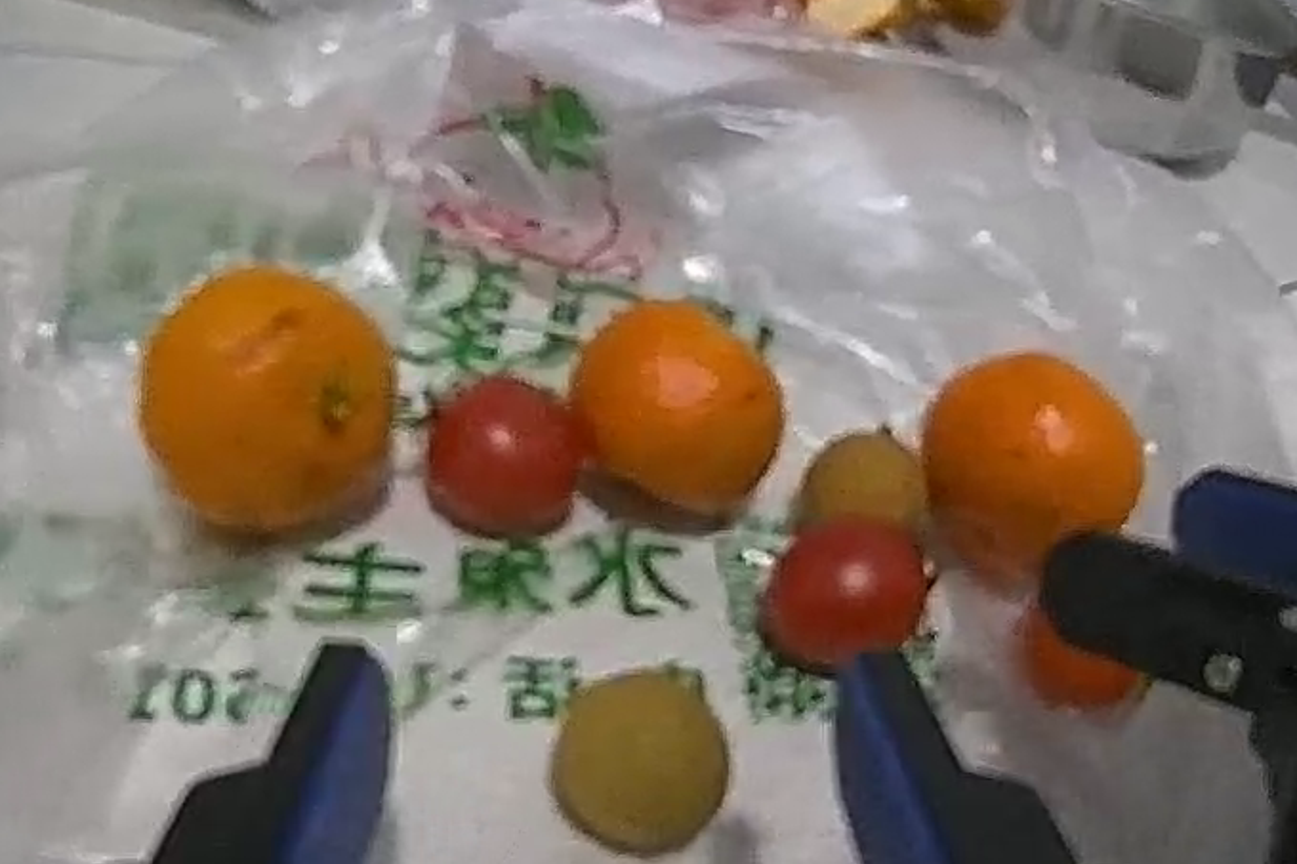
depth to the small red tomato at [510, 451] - 0.203 m.
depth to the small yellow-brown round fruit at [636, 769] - 0.159 m.
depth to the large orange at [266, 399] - 0.178 m.
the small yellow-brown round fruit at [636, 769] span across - 0.026 m.
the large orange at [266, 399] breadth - 0.043 m.
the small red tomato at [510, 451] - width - 0.028 m.
